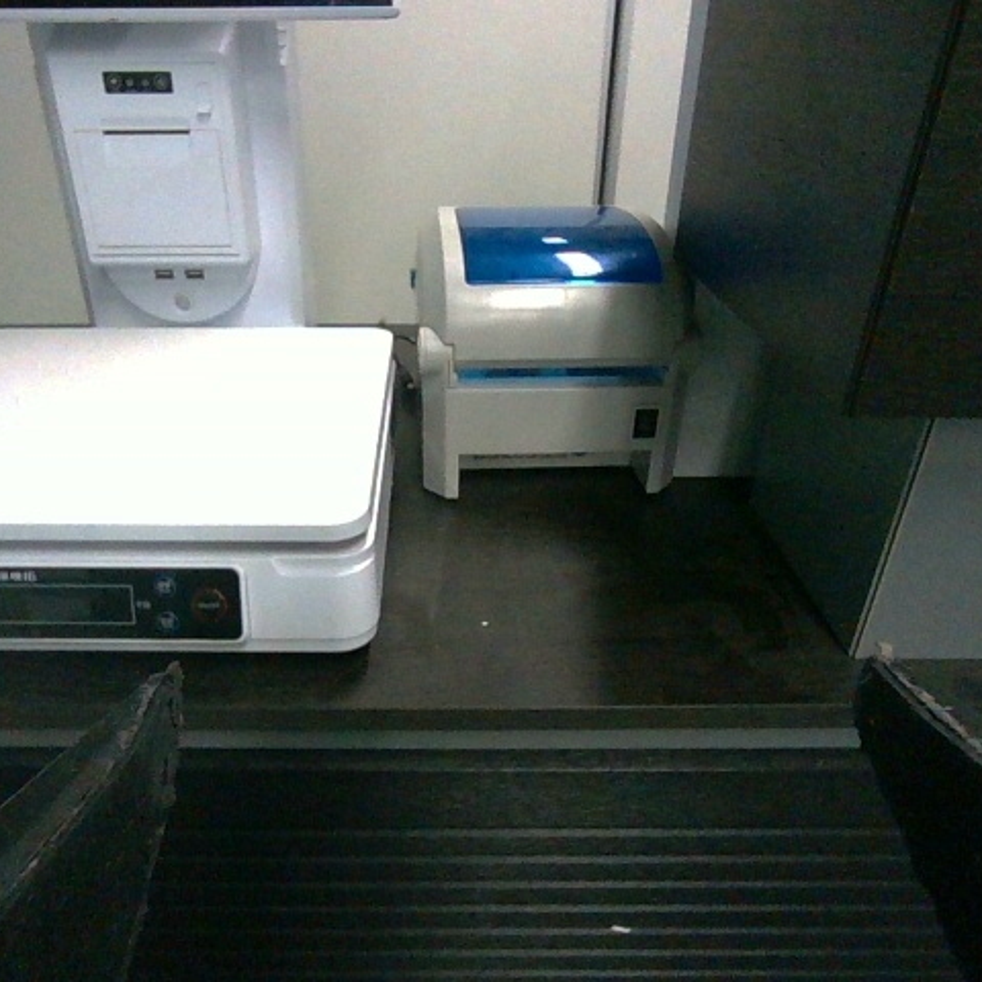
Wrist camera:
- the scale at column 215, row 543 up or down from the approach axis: down
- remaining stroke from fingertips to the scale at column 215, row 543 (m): 0.242
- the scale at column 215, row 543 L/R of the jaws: left
